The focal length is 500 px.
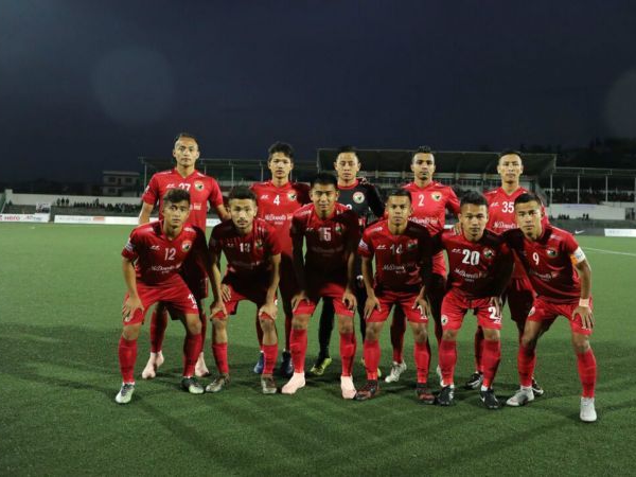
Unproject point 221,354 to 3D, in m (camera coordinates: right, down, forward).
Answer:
(-0.88, 1.06, 4.70)

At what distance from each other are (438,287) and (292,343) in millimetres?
1578

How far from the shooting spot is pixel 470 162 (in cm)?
3997

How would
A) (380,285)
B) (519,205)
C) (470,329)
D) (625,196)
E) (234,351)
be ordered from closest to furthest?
(519,205) → (380,285) → (234,351) → (470,329) → (625,196)

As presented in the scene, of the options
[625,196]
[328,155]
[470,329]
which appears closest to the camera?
[470,329]

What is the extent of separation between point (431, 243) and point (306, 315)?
133cm

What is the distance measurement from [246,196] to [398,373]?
7.33 ft

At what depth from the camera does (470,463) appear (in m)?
2.98

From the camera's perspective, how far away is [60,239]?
2326cm

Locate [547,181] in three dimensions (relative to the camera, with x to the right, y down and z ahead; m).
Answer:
(23.30, -5.76, 49.40)

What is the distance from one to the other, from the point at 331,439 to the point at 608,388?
9.14 feet

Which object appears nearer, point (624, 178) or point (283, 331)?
point (283, 331)

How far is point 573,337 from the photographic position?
12.6 ft

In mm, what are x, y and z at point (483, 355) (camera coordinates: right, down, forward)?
(1425, 1005, 4219)

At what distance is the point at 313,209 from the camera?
4792 mm

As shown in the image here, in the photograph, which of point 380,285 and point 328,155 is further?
point 328,155

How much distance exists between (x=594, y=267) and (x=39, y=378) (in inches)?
581

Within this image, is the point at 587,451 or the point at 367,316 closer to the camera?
the point at 587,451

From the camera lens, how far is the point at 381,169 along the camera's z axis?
41894mm

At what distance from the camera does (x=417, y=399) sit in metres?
4.26

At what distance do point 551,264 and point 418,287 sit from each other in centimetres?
120

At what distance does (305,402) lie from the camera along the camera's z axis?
419cm

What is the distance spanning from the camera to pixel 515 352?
19.1 ft
